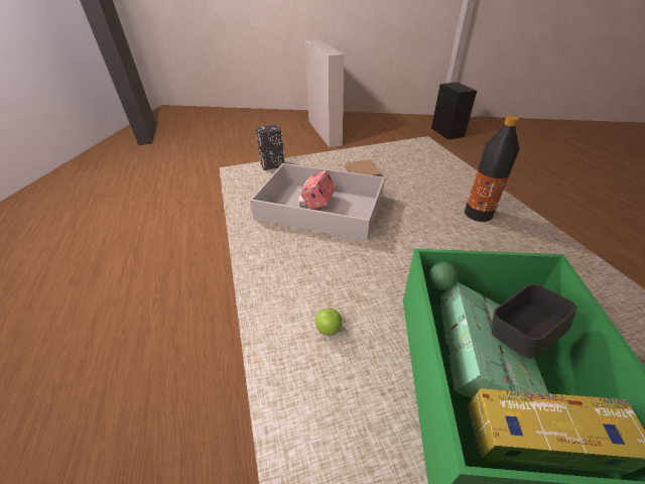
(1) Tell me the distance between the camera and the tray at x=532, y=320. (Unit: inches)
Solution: Roughly 23.3 in.
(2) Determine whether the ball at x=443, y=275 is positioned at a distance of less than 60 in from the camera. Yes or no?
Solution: yes
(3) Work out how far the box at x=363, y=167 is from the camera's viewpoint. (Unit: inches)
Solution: I'd estimate 50.1 in.
